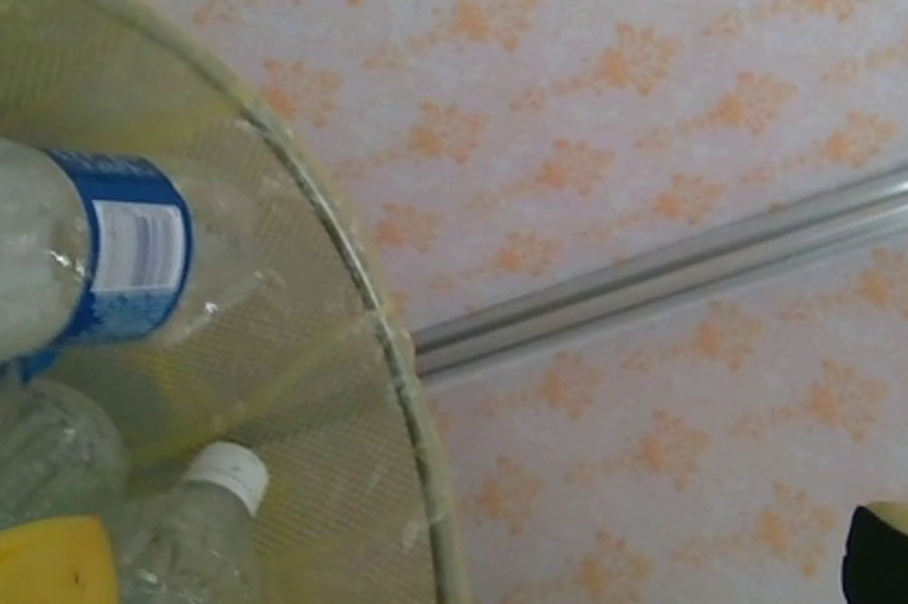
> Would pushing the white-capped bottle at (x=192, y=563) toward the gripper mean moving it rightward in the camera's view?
Yes.
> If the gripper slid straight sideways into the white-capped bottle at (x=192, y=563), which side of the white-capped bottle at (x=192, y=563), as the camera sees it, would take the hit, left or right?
Right.
